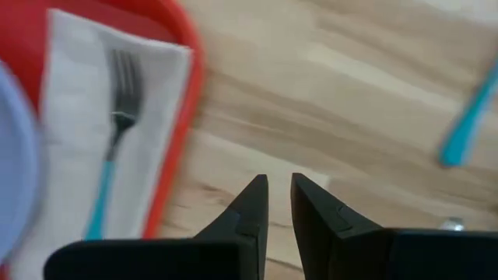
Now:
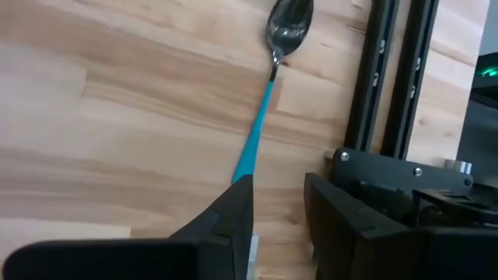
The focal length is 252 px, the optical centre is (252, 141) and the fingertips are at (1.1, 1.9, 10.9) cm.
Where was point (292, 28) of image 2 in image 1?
out of view
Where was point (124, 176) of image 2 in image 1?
[333, 124]
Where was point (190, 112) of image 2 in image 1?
[406, 68]
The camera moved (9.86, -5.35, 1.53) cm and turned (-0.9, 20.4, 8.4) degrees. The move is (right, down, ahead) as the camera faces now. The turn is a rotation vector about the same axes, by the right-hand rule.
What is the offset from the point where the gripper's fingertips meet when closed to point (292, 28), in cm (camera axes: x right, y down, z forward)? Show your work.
Match in image 1: out of view, so can't triangulate
Depth ≈ 24.5 cm
Right of the camera = (x − centre x) × depth / focal length = (292 − 252) × 24.5 / 252 = 3.9 cm
Down from the camera = (y − centre y) × depth / focal length = (28 − 141) × 24.5 / 252 = -11.0 cm
Offset = (right, down, depth) − fingertips = (3.9, -11.0, 24.5) − (1.1, 1.9, 10.9) = (2.8, -12.9, 13.6) cm
Between the fingers? no
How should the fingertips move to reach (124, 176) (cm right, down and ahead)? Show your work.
Match in image 1: (333, 124)
Lens distortion: small
Without the rotation = (333, 124) rotated by (0.9, -20.4, -8.4) degrees = (238, 116)
Disparity in x = 238 − 124 = 114 px
Pixels from centre = 238 − 252 = -14 px
Depth = (focal length × move right − pixels from centre × move ahead) / disparity = (252 × 9.86 − (-14) × 1.53) / 114 = (2484.72 − (-21.42)) / 114 = 2506.14 / 114 = 22.0 cm
Right of the camera ≈ -11.4 cm
Down from the camera ≈ 3.1 cm
Offset = (right, down, depth) − fingertips = (-11.4, 3.1, 22.0) − (1.1, 1.9, 10.9) = (-12.5, 1.2, 11.1) cm
Between the fingers? no
